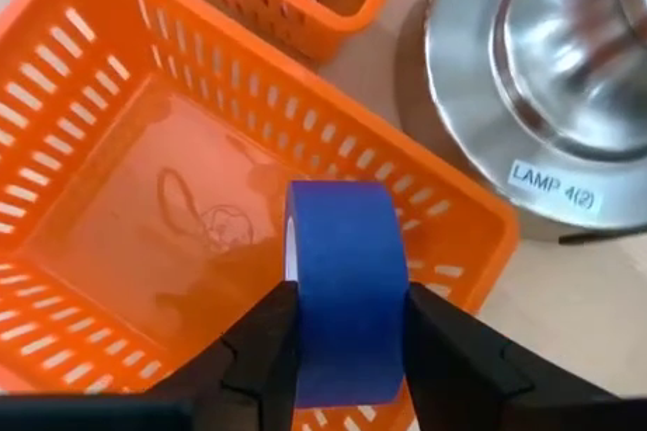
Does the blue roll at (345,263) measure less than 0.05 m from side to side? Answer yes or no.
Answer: yes
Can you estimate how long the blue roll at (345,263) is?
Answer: around 0.053 m
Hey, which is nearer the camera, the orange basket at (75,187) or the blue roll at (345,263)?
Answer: the blue roll
